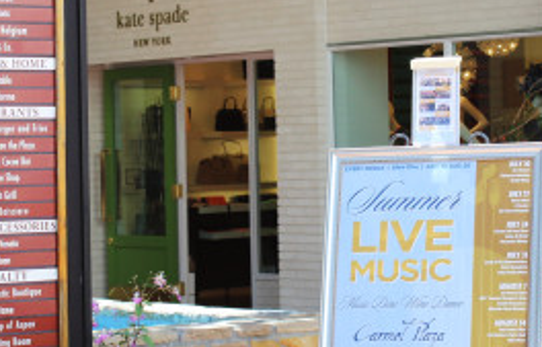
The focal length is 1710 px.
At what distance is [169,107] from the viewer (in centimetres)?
1501

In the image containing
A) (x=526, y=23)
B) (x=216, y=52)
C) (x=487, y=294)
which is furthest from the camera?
(x=216, y=52)

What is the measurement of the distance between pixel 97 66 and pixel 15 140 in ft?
29.7

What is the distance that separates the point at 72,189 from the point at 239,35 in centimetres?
739

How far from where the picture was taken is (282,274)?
45.0 feet

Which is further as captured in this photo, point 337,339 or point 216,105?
point 216,105

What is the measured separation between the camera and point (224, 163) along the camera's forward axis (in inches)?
582

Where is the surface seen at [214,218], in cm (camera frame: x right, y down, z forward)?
(-49, 39, 1483)

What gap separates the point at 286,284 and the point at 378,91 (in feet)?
5.63

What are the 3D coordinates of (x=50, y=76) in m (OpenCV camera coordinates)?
(-0.86, -0.38, 6.67)

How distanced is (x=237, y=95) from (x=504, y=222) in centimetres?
852

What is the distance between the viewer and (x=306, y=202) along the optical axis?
13.5 m

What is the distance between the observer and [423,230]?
6208mm

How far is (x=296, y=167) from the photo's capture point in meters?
13.6

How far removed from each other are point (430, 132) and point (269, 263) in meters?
8.27

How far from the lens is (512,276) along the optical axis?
6.06 metres

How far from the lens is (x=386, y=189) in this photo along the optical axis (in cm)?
627

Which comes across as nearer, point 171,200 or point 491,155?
point 491,155

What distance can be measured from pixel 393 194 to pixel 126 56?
9.03 metres

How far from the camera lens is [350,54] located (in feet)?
44.1

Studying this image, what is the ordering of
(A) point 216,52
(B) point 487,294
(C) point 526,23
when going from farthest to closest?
(A) point 216,52, (C) point 526,23, (B) point 487,294

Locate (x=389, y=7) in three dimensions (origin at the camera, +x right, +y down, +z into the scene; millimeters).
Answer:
(890, -1254, 12862)
